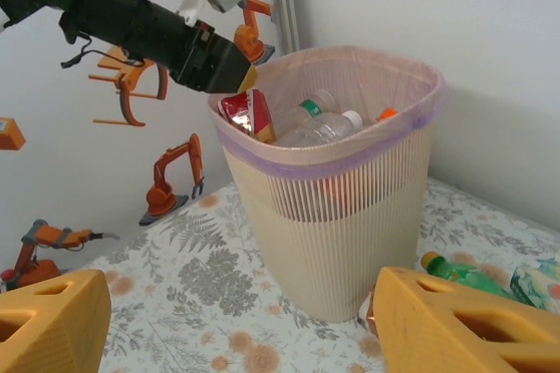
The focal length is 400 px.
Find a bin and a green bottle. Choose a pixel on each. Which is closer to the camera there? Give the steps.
Bin: pixel (333, 210), depth ≈ 41.5 cm
Green bottle: pixel (467, 275), depth ≈ 49.1 cm
Compare the depths: 41.5 < 49.1
Closer to the camera: bin
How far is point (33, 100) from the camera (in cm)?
67.2
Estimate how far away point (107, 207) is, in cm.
81.5
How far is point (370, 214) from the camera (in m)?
0.435
